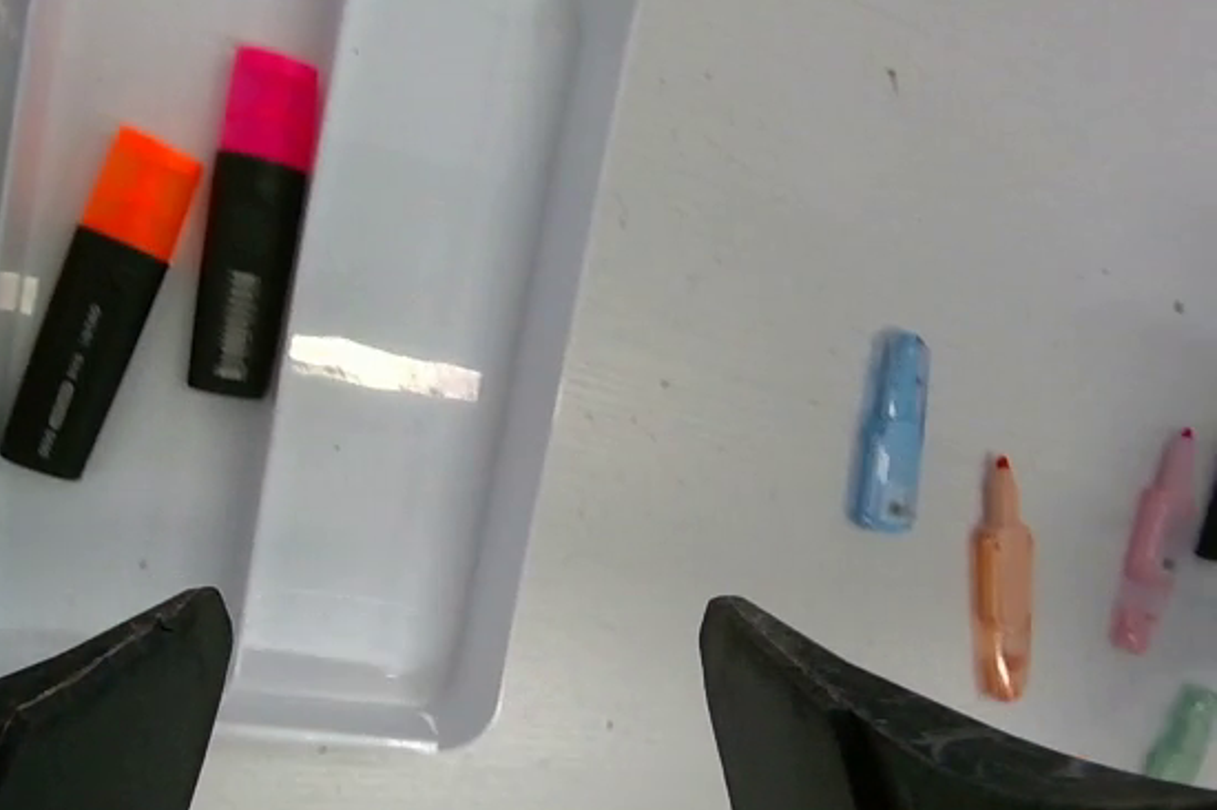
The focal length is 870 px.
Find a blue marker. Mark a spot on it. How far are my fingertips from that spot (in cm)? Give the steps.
Where the fingertips would meet: pixel (461, 613), depth ≈ 14.9 cm
Blue marker: pixel (895, 428), depth ≈ 36.5 cm
Ahead = object depth - fingertip depth = 36.5 - 14.9 = 21.6 cm
Right of the fingertips ≈ 17.5 cm
Down from the fingertips ≈ -5.3 cm
Total distance = √(ahead² + right² + down²) = √(21.6² + 17.5² + (-5.3)²) = 28.3 cm
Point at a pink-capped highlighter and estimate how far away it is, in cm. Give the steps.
Position in the image: (1160, 538)
Opposite edges: (1134, 652), (1186, 430)
Span in the image = √((1186 - 1134)² + (652 - 430)²) = 228 px
Actual span ≈ 11.5 cm
Depth = focal length · actual span / span in the image = 870 · 11.5 / 228 = 43.9 cm
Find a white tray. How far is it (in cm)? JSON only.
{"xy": [355, 518], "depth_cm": 30.5}
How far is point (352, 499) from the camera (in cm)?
30.4
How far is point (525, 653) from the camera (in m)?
0.336
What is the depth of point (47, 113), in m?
0.257
